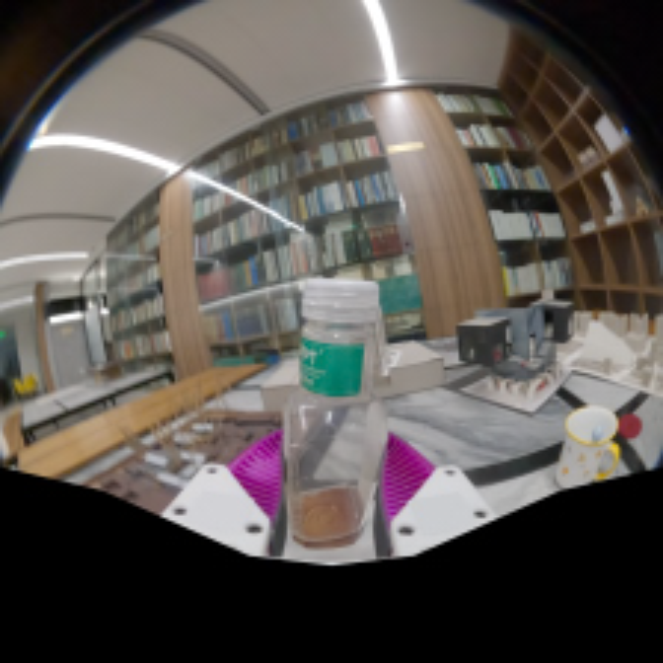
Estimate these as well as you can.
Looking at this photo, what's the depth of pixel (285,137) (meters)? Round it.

approx. 2.12 meters

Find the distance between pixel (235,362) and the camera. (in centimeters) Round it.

approx. 262 centimeters

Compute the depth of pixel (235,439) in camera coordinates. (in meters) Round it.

approx. 0.49 meters

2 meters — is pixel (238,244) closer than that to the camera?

no

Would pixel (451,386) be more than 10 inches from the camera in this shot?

yes

